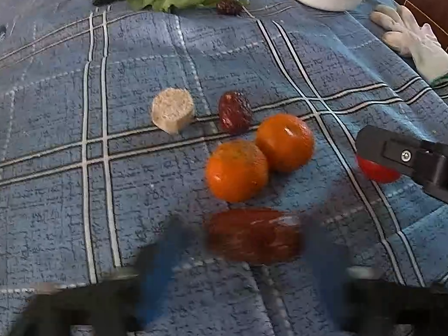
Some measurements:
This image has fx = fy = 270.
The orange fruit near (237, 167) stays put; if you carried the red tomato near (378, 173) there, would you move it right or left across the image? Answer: left
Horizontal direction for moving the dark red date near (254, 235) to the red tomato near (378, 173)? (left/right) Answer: right
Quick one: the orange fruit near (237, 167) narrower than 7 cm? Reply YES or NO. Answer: YES
